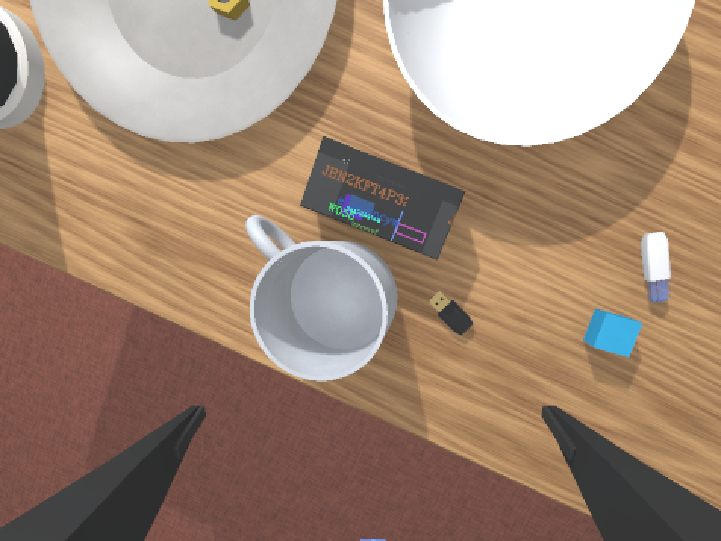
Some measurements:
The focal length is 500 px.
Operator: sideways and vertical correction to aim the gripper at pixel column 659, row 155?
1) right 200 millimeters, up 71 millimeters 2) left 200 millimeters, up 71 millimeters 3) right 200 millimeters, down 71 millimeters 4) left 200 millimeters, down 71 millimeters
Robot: 1
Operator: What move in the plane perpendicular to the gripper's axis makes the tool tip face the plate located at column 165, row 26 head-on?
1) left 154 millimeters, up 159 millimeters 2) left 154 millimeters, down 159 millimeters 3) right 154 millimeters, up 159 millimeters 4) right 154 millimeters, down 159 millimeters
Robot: 1
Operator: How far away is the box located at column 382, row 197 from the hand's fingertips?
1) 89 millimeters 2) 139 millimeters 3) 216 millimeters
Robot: 3
